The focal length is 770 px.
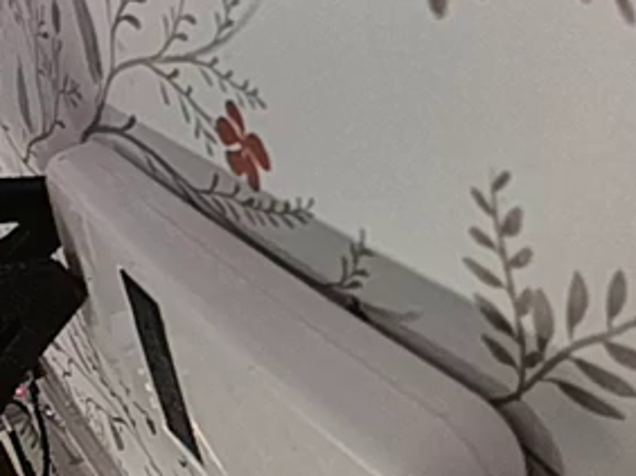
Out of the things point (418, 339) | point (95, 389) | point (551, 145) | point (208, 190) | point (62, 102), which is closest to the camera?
point (551, 145)

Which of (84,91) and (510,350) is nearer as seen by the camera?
(510,350)

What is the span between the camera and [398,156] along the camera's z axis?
0.085m

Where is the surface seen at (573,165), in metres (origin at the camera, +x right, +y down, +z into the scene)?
(0.022, -0.006, 0.064)

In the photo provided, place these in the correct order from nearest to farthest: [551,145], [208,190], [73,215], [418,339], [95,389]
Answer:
[551,145] → [418,339] → [208,190] → [73,215] → [95,389]

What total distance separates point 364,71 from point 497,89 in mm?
20

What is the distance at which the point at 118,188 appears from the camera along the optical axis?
0.147 metres

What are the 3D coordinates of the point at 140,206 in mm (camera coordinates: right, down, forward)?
(-32, -6, 138)

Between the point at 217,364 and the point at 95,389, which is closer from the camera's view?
the point at 217,364

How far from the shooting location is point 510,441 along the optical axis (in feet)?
0.270

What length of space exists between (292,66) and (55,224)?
112mm

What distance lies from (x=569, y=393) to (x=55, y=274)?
4.93 inches

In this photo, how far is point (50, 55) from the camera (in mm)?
194

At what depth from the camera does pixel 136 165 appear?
163 millimetres

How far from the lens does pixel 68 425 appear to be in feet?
1.674

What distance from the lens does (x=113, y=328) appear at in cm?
16.4

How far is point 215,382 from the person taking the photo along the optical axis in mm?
114

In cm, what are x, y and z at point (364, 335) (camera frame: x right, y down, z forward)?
(0.6, 1.2, 9.7)

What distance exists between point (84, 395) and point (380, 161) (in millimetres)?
330

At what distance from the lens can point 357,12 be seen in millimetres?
81

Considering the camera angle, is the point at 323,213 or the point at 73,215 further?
the point at 73,215

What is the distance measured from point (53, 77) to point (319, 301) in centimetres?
12.9
